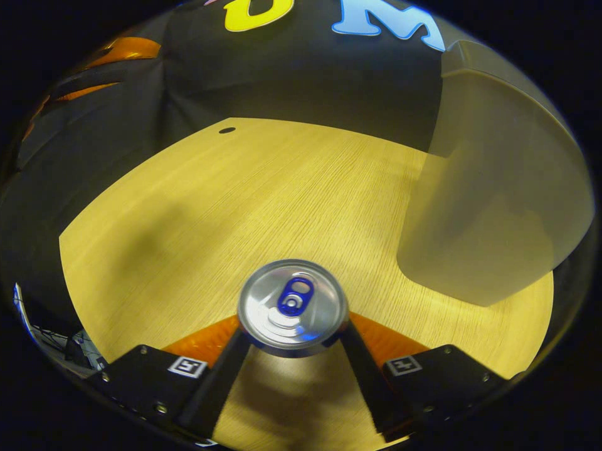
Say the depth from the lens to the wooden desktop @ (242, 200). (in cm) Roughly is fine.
Roughly 27 centimetres.
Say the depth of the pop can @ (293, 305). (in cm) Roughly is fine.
Roughly 11 centimetres.
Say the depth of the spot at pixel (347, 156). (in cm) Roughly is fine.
Roughly 36 centimetres.
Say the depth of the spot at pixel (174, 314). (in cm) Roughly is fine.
Roughly 16 centimetres.
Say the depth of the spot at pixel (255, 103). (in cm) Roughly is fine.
Roughly 51 centimetres.
